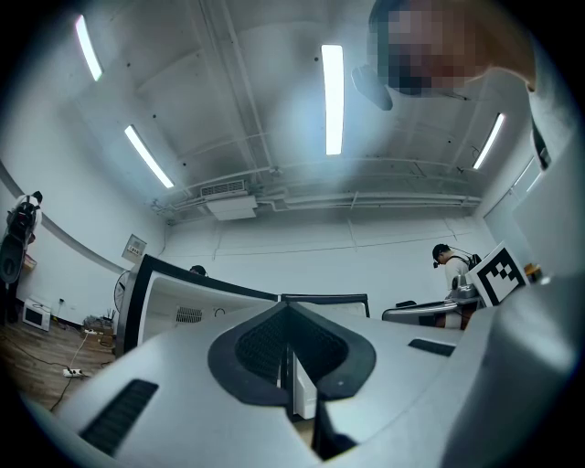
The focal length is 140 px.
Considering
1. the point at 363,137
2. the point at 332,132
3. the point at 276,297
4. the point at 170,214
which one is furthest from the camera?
the point at 170,214

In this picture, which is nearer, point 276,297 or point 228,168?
point 276,297

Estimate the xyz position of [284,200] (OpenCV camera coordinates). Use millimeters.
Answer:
(-126, -566, 2310)

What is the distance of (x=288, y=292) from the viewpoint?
2141mm

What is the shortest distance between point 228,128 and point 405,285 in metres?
3.935

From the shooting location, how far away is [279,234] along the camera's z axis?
8.962ft

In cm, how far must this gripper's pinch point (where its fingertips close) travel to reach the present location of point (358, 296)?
58.5

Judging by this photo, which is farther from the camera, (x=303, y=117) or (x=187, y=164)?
(x=187, y=164)

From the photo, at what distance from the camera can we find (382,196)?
209.6cm

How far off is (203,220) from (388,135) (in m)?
4.637

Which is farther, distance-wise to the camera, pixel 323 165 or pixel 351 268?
pixel 323 165

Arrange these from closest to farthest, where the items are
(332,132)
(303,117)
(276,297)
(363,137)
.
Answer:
(276,297) < (332,132) < (303,117) < (363,137)

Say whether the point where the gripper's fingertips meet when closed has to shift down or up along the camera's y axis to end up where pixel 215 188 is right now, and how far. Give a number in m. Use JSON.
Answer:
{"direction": "up", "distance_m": 0.859}

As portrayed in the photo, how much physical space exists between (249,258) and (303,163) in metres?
1.908

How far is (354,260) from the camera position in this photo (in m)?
2.254

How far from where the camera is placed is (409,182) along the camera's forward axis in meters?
2.638

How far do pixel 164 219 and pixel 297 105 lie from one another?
4241mm

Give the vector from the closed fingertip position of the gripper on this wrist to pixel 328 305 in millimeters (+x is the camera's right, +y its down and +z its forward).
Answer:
(134, 228, 381)

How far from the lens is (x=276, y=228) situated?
2817 mm

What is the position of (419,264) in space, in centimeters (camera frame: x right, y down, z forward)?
(234.5, 57.3, 198.5)

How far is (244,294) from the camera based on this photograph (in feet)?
1.157

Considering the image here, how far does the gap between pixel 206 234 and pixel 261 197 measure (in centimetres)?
174.7

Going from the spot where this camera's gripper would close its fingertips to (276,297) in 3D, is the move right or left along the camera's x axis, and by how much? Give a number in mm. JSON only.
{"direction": "left", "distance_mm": 65}

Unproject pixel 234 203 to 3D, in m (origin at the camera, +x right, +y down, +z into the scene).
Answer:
(-1.069, -0.564, 2.416)

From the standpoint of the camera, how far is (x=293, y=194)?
2.673 m

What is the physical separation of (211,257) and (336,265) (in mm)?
2490

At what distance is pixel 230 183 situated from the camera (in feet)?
7.152
